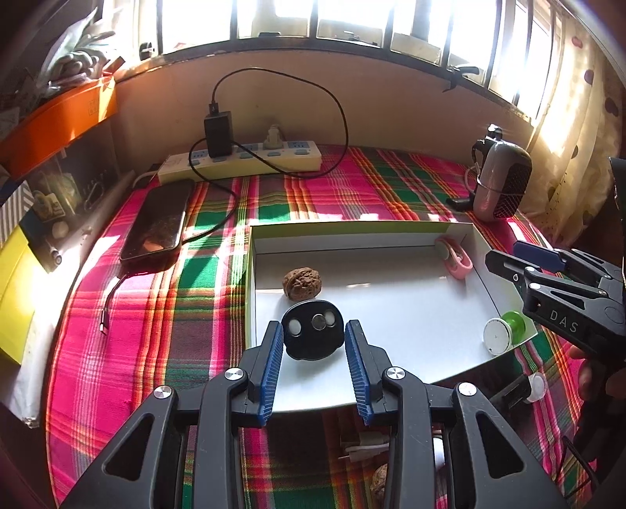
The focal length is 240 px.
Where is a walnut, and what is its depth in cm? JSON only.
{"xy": [302, 284], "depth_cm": 17.5}
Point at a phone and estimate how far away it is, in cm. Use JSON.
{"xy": [156, 227], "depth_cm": 22.7}
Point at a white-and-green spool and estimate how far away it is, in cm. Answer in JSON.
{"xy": [502, 333], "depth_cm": 14.9}
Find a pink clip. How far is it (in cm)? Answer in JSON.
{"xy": [454, 257], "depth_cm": 21.6}
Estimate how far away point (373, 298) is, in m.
0.199
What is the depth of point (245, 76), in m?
0.310
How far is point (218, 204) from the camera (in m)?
0.281
